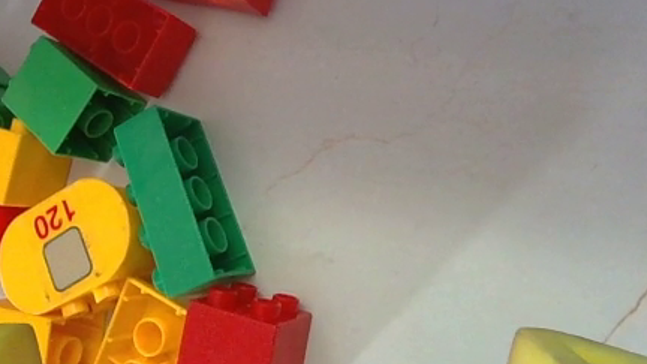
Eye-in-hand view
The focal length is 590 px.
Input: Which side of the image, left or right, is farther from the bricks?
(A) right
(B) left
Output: A
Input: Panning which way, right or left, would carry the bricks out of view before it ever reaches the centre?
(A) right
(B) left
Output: A
